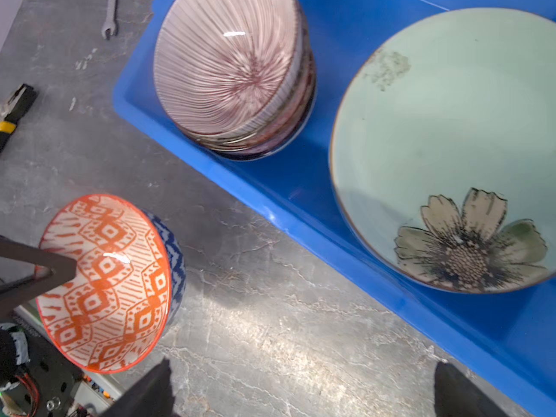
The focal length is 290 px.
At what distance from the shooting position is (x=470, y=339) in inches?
5.73

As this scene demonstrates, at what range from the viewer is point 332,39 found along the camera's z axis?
287mm

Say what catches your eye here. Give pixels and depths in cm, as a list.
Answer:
- wrench (111, 7): 38.9 cm

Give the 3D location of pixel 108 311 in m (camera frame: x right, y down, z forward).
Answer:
(-0.140, 0.081, 0.253)

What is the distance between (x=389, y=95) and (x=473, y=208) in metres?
0.107

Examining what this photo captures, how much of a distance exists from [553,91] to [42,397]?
56.0cm

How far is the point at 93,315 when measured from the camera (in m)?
0.248

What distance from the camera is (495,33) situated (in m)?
0.205

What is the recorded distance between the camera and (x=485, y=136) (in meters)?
0.208

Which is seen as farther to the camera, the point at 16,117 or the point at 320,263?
the point at 16,117

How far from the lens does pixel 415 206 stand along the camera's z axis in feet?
0.712

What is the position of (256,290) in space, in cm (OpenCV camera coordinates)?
(-2.0, 7.6, 28.8)

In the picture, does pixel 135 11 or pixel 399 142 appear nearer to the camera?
pixel 399 142

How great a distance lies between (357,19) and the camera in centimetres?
28.0

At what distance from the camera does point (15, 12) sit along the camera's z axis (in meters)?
0.452

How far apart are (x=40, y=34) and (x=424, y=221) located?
0.540m

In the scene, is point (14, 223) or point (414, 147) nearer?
point (414, 147)

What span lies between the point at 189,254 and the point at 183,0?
21.3 centimetres
